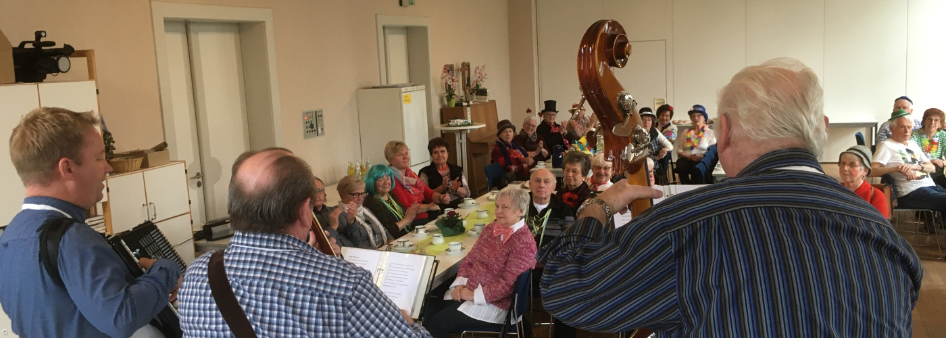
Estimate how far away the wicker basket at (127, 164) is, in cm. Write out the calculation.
Opposite edges: (108, 163), (142, 160)
Actual size ~ 22.3 cm
Size in pixels = sqrt((142 - 108)**2 + (163 - 160)**2) = 34 px
Focal length ~ 710 px
Depth = focal length * actual size / size in pixels = 710 * 22.3 / 34 = 465.7 cm
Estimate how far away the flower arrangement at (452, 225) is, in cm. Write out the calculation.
Opposite edges: (441, 234), (464, 218)
Actual size ~ 18.5 cm
Size in pixels = sqrt((464 - 441)**2 + (234 - 218)**2) = 28 px
Depth = focal length * actual size / size in pixels = 710 * 18.5 / 28 = 469.1 cm
